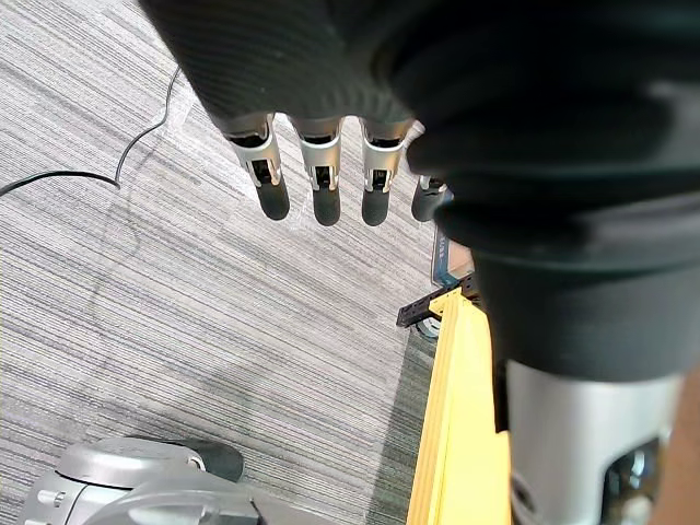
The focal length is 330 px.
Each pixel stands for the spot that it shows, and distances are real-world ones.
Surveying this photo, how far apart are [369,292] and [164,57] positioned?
687mm

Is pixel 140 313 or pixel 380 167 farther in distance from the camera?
pixel 140 313

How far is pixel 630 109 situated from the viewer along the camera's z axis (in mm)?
39

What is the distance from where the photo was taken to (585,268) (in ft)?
0.155

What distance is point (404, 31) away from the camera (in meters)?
0.050

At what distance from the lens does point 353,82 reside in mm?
65

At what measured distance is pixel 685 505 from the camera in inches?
13.89

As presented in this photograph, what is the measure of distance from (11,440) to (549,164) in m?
0.641

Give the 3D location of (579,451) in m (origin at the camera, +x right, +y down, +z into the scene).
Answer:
(0.040, 0.032, 0.060)

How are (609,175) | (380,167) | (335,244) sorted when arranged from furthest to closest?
(335,244), (380,167), (609,175)

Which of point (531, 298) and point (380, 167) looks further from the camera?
point (380, 167)

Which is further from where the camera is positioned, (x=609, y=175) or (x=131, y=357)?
(x=131, y=357)

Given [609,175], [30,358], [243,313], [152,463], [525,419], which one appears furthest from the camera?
[243,313]

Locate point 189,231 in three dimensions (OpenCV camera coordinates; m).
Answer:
(-0.315, -0.079, 0.614)

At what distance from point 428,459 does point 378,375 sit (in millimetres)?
214

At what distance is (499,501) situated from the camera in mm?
501

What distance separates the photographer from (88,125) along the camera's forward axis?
1.940 ft

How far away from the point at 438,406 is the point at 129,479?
1.446ft

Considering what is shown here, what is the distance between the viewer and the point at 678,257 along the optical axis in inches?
1.75

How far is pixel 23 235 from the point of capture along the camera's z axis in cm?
49.2

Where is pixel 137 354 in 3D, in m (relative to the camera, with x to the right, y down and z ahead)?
(-0.344, 0.125, 0.513)

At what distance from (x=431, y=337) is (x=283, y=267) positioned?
1.233 feet

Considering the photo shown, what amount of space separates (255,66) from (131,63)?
85.3 cm
